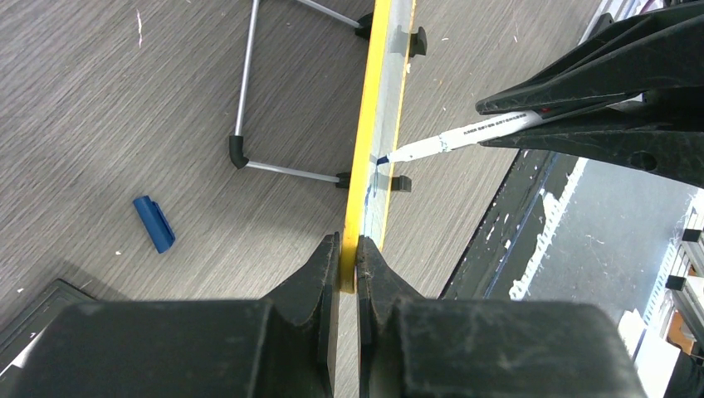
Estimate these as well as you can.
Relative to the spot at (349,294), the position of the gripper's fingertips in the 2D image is higher.
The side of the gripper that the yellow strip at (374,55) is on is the right.
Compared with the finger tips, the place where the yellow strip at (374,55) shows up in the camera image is higher.
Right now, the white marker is 9.8cm from the gripper tips.
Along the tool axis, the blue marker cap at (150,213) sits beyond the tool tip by 7.3cm.
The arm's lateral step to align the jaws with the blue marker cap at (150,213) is 14.0cm to the left.
